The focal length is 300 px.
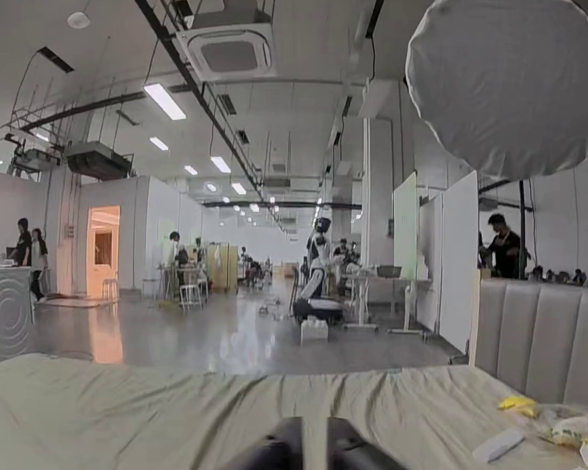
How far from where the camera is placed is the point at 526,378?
0.643m

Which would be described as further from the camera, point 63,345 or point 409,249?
point 409,249

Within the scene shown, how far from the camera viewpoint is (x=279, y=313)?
4.952m

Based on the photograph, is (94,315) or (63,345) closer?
(63,345)

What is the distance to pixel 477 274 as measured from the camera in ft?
3.342

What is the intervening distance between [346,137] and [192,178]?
4179mm

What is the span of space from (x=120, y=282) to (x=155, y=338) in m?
4.001

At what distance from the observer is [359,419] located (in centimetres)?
63.4

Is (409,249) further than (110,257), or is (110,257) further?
(110,257)

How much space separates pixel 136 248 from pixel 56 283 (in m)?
2.249

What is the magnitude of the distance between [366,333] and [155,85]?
15.049 ft

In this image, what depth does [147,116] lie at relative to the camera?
6.553 metres

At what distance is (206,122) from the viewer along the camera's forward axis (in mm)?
6899

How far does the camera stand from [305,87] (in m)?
6.364

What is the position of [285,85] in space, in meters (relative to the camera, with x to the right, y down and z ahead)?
(-0.226, -3.379, 6.347)

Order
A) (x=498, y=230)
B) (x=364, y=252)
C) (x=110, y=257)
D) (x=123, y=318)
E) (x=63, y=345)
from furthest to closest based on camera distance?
(x=110, y=257), (x=364, y=252), (x=123, y=318), (x=498, y=230), (x=63, y=345)

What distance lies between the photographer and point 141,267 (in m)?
6.520

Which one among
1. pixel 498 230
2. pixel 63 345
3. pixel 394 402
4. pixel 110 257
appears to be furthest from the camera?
pixel 110 257

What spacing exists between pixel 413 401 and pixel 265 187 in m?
7.294

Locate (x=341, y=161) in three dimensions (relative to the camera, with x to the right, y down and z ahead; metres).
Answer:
(1.158, -1.862, 7.437)

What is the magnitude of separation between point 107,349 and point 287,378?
2.891 meters

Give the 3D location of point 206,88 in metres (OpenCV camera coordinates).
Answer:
(-1.623, -2.752, 5.123)

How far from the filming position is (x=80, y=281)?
20.735 ft
